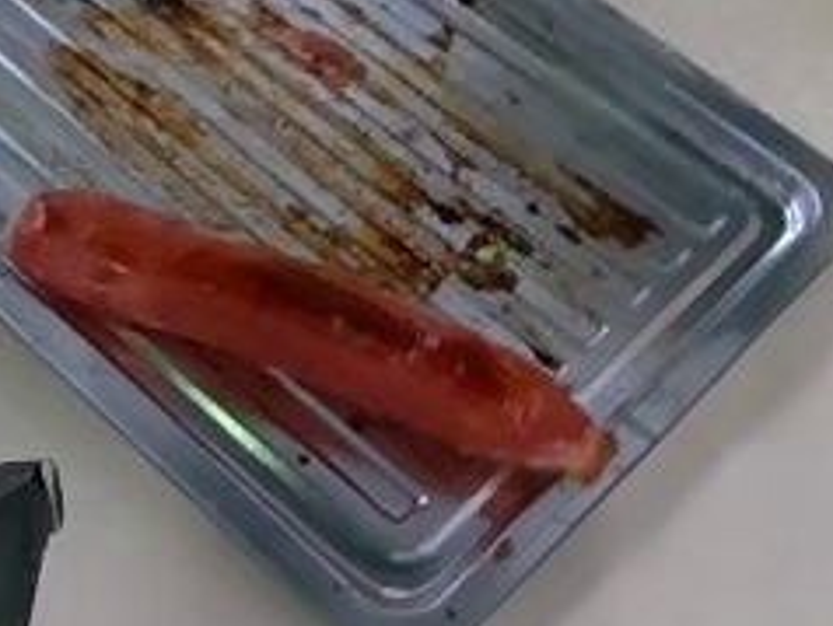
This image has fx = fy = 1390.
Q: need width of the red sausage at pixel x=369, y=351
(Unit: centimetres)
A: Looks like 2.1cm.
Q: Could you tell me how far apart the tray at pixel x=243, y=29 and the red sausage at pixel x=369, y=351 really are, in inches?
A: About 4.4in apart.
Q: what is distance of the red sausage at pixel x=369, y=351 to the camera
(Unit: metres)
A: Roughly 0.259m from the viewpoint.
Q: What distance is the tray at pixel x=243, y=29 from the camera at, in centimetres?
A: The camera is 33.0cm from the tray at pixel x=243, y=29.
